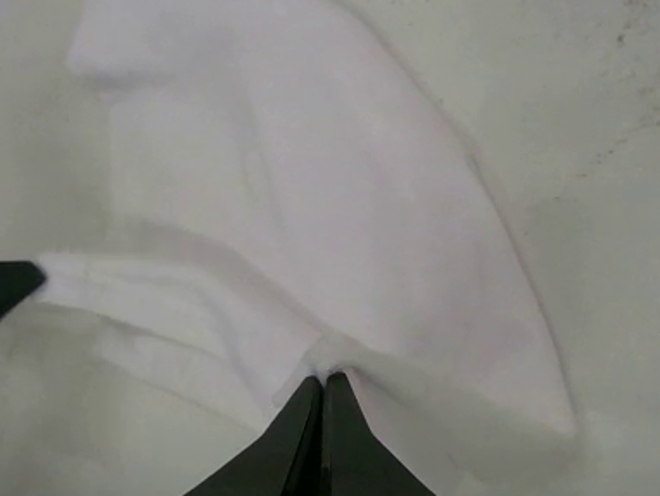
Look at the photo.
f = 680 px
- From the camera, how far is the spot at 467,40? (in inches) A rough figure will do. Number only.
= 11
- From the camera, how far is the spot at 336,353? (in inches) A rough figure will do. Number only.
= 12
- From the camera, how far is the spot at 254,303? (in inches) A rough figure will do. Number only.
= 13
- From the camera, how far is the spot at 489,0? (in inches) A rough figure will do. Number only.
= 11
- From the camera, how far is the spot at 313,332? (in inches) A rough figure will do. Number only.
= 12
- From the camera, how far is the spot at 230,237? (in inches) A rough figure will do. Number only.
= 14
